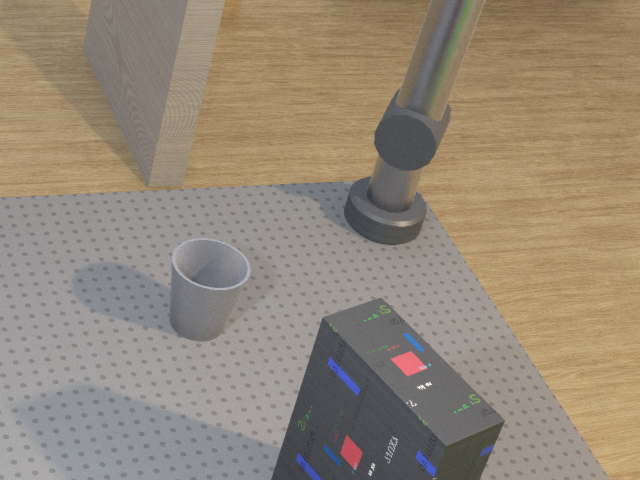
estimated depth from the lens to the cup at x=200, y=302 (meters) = 1.58
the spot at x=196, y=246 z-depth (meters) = 1.62
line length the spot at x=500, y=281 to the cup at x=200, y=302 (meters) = 1.68
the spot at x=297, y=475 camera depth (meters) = 1.45
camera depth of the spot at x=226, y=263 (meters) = 1.63
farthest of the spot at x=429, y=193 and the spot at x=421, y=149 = spot at x=429, y=193
